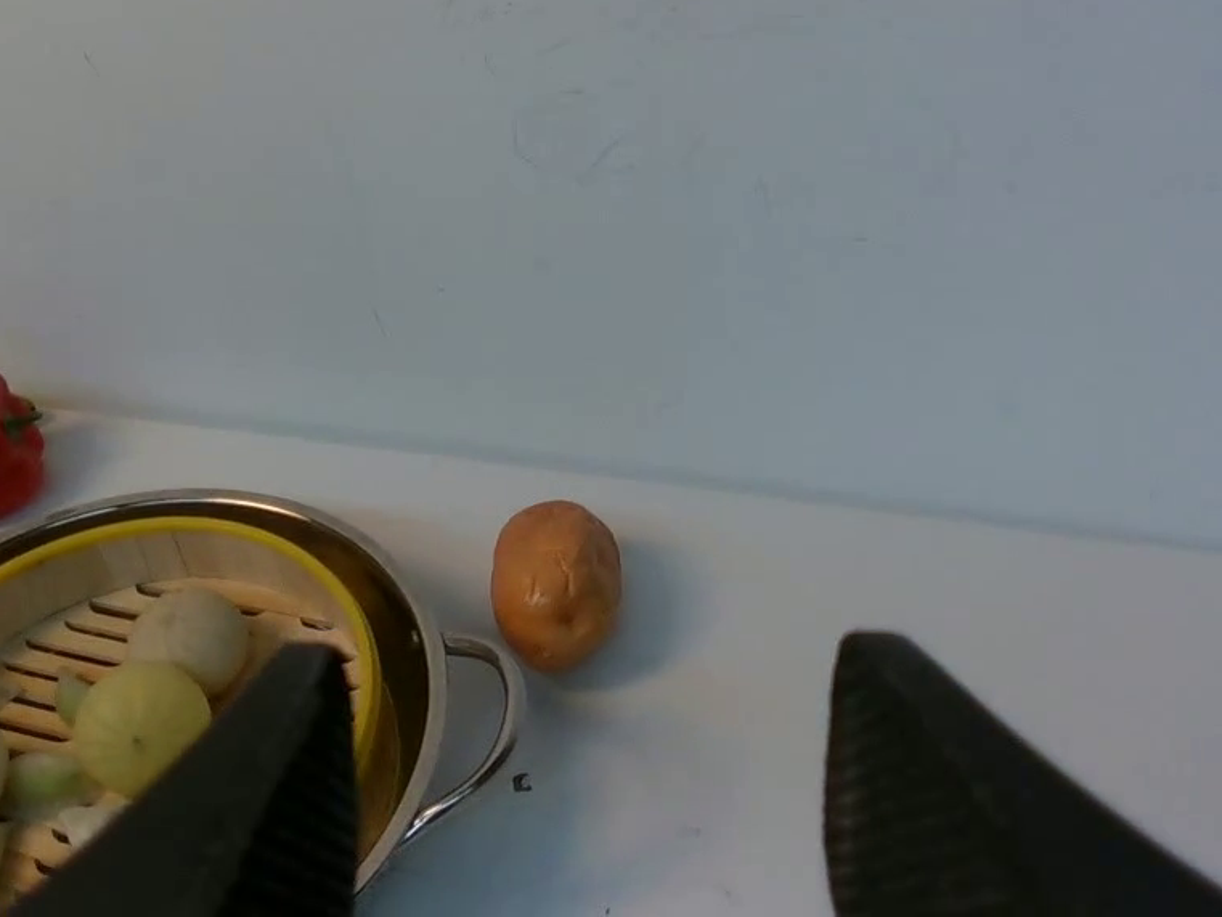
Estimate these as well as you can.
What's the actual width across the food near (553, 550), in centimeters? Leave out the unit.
6.2
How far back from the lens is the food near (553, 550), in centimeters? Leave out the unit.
68.9
